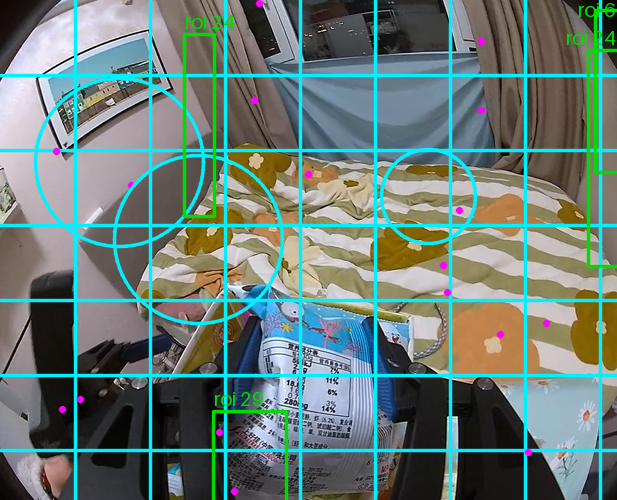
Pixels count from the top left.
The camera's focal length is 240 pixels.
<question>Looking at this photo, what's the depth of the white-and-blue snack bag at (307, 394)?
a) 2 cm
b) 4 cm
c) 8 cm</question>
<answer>c)</answer>
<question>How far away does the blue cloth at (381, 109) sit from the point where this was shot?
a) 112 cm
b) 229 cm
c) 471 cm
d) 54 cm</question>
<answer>a)</answer>
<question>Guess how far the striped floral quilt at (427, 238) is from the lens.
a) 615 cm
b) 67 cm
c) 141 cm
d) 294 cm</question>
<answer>b)</answer>
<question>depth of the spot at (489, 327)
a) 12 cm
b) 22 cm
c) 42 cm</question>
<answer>c)</answer>
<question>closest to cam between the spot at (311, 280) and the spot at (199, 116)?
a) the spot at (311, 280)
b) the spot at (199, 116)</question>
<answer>a)</answer>
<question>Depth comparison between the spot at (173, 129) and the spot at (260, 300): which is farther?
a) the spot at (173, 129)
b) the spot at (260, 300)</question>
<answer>a)</answer>
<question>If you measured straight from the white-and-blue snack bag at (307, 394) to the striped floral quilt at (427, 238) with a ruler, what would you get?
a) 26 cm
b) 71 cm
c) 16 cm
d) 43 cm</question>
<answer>b)</answer>
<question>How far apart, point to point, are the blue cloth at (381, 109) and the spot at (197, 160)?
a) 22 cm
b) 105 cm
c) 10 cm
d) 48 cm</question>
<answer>b)</answer>
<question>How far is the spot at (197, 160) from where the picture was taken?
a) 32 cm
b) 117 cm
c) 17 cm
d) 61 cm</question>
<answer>b)</answer>
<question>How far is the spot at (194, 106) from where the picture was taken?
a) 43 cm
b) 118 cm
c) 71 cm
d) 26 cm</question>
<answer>b)</answer>
